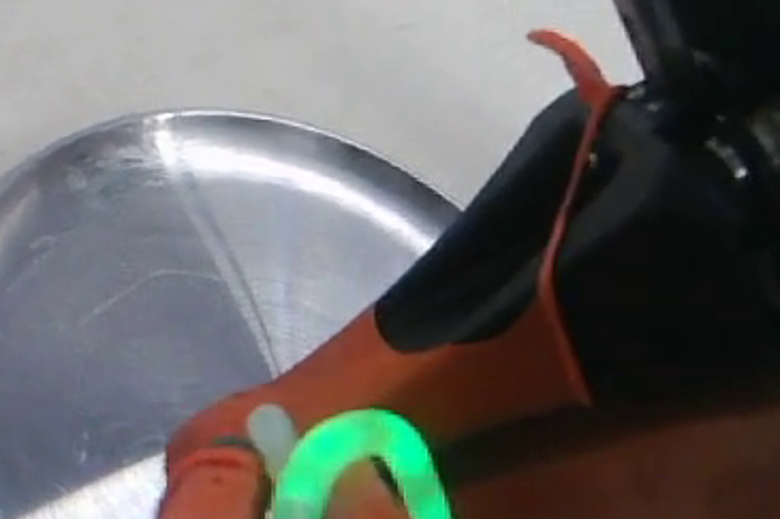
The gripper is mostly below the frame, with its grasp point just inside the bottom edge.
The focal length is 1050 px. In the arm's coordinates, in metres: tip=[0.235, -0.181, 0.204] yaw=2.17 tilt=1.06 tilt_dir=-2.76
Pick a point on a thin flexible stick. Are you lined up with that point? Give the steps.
Thin flexible stick: pixel (362, 449)
Going straight down, the gripper lands: below the image
Error right in the image ≈ -0.001 m
Error up in the image ≈ -0.003 m
Image right, in the arm's axes = (cos(yaw), sin(yaw)) = (cos(2.17), sin(2.17)) = (-0.564, 0.826)
Image up, in the arm's axes = (-sin(yaw), cos(yaw)) = (-0.826, -0.564)
Move = error right · image right + error up · image up = -0.001 · (-0.564, 0.826) + (-0.003) · (-0.826, -0.564) = (0.003, 0.001) m
Goal = tip + move = (0.235, -0.181) + (0.003, 0.001) = (0.238, -0.180) m
Length of the move = √(0.003² + 0.001²) = 0.003 m
Lined up (within 0.02 m)? 0.003 < 0.02, so yes
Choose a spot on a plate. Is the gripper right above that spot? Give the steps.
Plate: pixel (48, 370)
Going straight down, the gripper lands: below the image
Error right in the image ≈ 0.004 m
Error up in the image ≈ 0.138 m
Image right, in the arm's axes = (cos(yaw), sin(yaw)) = (cos(2.17), sin(2.17)) = (-0.564, 0.826)
Image up, in the arm's axes = (-sin(yaw), cos(yaw)) = (-0.826, -0.564)
Move = error right · image right + error up · image up = 0.004 · (-0.564, 0.826) + 0.138 · (-0.826, -0.564) = (-0.116, -0.075) m
Goal = tip + move = (0.235, -0.181) + (-0.116, -0.075) = (0.119, -0.256) m
Length of the move = √((-0.116)² + (-0.075)²) = 0.138 m
Lined up (within 0.02 m)? 0.138 ≥ 0.02, so no
